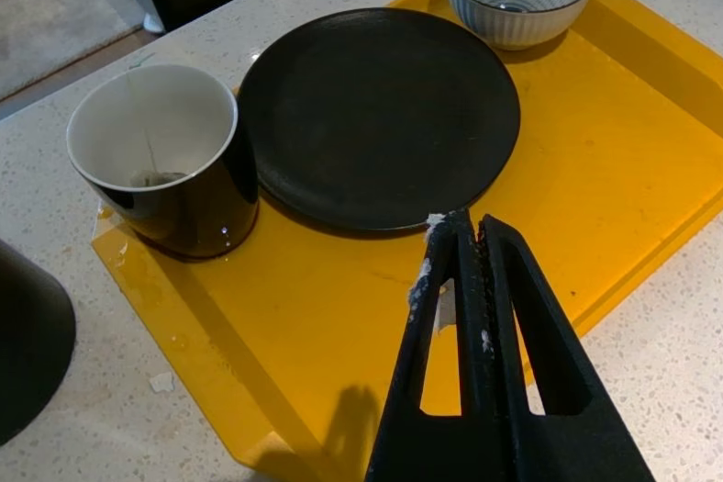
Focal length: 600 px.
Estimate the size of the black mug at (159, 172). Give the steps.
Real span ≈ 8.7 cm
Opposite edges: (119, 213), (234, 98)
Span in the image = √((234 − 119)² + (213 − 98)²) = 163 px
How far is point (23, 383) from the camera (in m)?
0.318
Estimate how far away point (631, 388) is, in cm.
34.9
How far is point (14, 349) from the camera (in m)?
0.307
